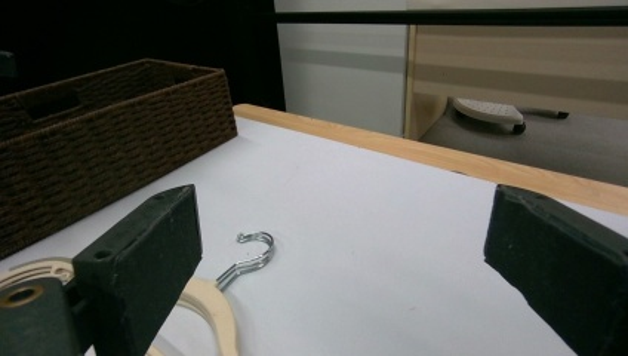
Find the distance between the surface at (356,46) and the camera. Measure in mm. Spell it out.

one thousand five hundred ten millimetres

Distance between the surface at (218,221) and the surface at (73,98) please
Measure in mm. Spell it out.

four hundred forty-nine millimetres

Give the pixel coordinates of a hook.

(264,260)

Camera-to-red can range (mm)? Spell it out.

not found

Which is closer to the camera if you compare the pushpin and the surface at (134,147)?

not found

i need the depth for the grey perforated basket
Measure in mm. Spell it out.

grey perforated basket not found

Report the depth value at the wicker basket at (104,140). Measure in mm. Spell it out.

four hundred sixteen millimetres

